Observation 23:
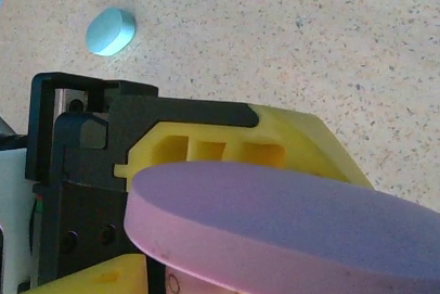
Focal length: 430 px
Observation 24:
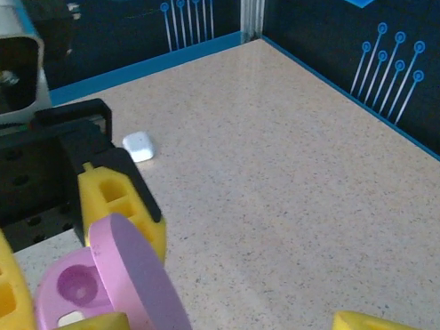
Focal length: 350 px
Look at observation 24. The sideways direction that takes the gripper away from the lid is right.
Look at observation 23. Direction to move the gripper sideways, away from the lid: left.
